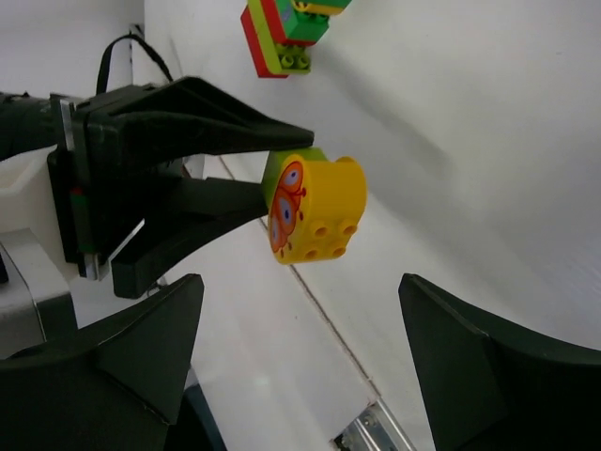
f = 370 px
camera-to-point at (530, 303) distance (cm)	21
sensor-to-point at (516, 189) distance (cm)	20
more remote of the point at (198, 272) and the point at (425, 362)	point at (198, 272)
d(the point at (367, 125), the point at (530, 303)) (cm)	17
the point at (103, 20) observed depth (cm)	75
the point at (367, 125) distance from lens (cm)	29
